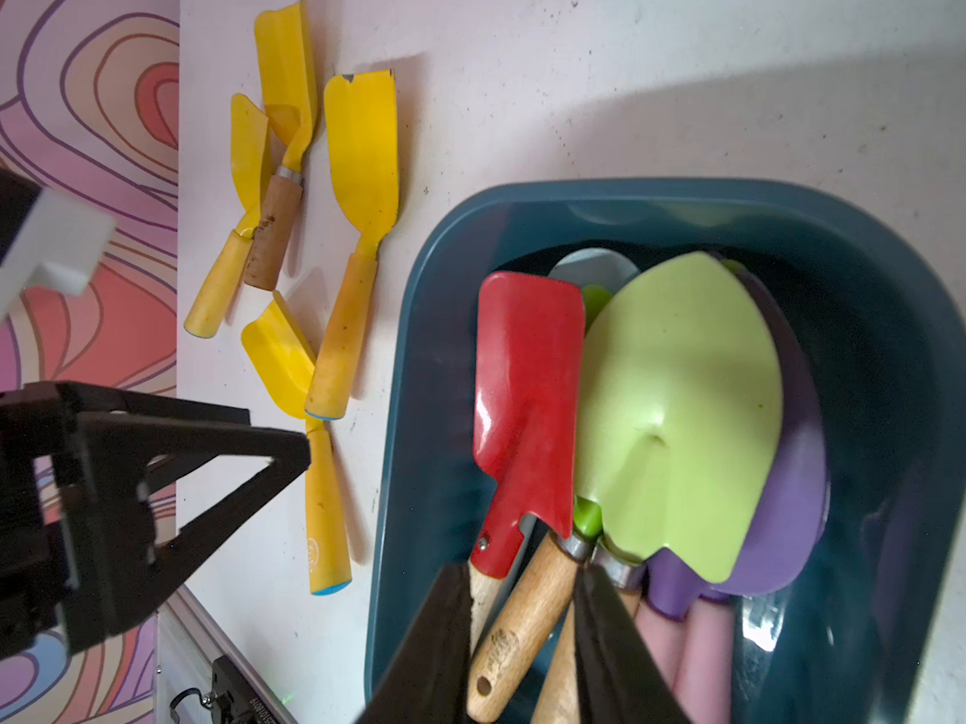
With respect to the red shovel, the lime-green blade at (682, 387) is positioned to the right in the frame.
Gripper direction (vertical, image) to get closer to the red shovel: up.
